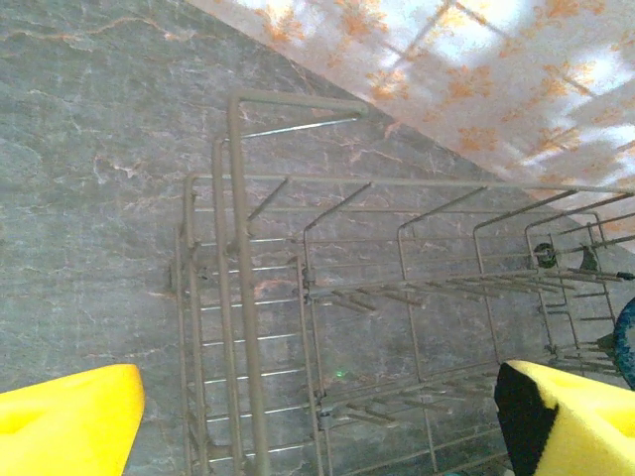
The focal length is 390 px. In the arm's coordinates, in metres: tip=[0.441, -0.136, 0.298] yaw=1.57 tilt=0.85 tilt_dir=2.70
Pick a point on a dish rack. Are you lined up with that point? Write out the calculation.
Dish rack: at (351, 316)
Going straight down, the gripper lands at: (264, 376)
Offset right in the image ≈ 0.171 m
Offset up in the image ≈ 0.048 m
Image right, in the arm's axes = (cos(yaw), sin(yaw)) = (cos(1.57), sin(1.57)) = (0.001, 1.000)
Image up, in the arm's axes = (-sin(yaw), cos(yaw)) = (-1.000, 0.001)
Move = offset right × image right + offset up × image up = 0.171 × (0.001, 1.000) + 0.048 × (-1.000, 0.001) = (-0.048, 0.171) m
Goal = tip + move = (0.441, -0.136) + (-0.048, 0.171) = (0.393, 0.035) m
Length of the move = √((-0.048)² + 0.171²) = 0.178 m
Lined up (within 0.02 m)? 0.178 ≥ 0.02, so no
